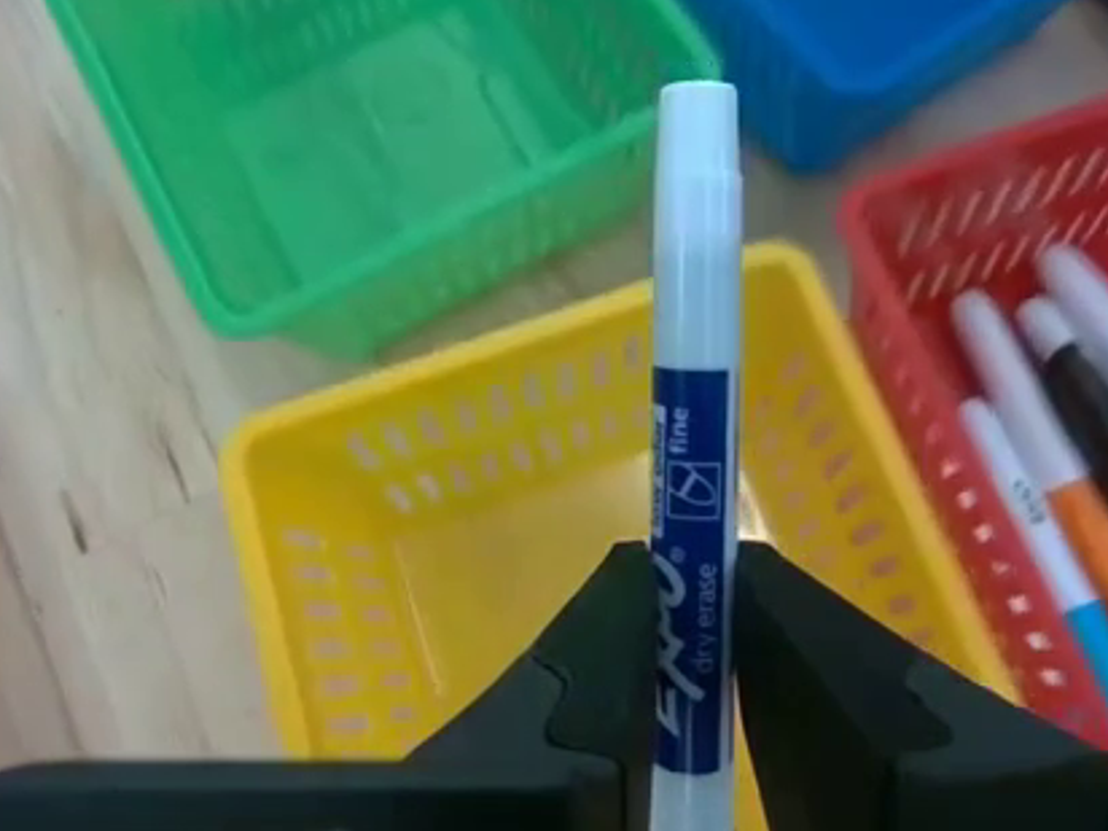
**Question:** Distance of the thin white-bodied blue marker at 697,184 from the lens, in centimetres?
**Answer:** 9.4 centimetres

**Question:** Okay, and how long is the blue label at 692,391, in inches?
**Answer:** 1.8 inches

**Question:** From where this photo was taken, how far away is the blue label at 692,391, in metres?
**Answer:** 0.096 metres

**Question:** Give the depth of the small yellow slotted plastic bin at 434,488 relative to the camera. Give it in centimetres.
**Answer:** 19.0 centimetres

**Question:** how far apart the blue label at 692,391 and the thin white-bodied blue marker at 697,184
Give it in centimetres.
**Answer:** 2.2 centimetres

